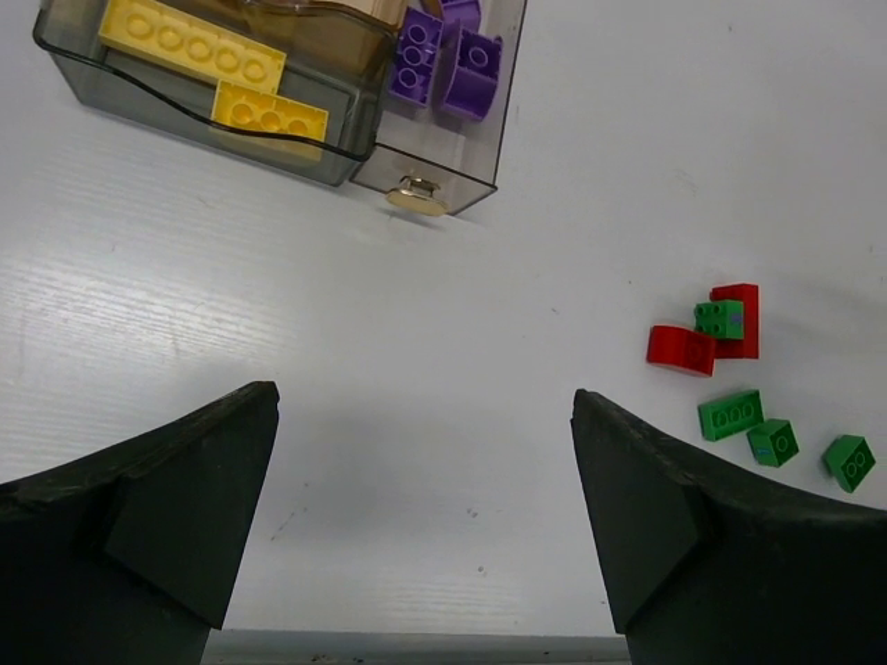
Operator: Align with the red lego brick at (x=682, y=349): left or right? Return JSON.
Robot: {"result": "right"}
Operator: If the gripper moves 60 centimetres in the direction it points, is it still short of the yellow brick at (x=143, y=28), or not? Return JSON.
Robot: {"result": false}
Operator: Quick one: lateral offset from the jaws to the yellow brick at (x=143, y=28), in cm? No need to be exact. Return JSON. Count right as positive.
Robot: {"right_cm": -17}
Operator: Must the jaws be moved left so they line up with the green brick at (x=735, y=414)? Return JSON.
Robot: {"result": false}
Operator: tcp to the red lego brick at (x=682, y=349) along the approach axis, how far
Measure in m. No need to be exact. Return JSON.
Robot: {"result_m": 0.19}
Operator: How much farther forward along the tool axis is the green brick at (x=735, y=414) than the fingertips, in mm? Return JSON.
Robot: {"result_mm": 167}
